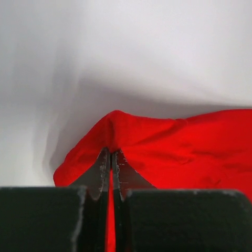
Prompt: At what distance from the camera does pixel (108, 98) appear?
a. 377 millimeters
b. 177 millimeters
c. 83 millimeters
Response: b. 177 millimeters

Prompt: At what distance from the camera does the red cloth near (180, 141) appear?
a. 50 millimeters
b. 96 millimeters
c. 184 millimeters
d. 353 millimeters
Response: c. 184 millimeters

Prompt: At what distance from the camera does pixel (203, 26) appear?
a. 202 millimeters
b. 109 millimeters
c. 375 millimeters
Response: a. 202 millimeters

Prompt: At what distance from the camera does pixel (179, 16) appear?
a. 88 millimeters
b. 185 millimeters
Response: b. 185 millimeters

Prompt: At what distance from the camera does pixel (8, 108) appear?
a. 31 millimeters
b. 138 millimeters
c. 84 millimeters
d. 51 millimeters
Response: b. 138 millimeters

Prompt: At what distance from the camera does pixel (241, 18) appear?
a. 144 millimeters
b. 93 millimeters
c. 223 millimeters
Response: c. 223 millimeters

